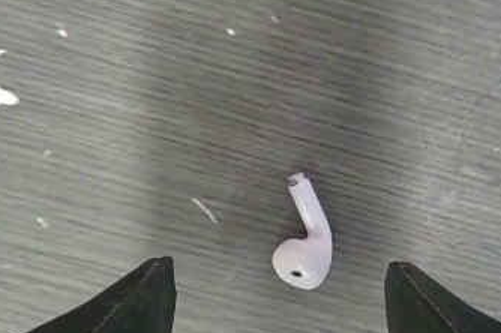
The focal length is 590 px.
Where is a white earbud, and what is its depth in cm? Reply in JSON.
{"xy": [300, 260], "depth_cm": 16.4}
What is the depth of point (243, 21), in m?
0.15
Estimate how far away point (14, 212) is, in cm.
17.3
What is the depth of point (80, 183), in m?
0.17
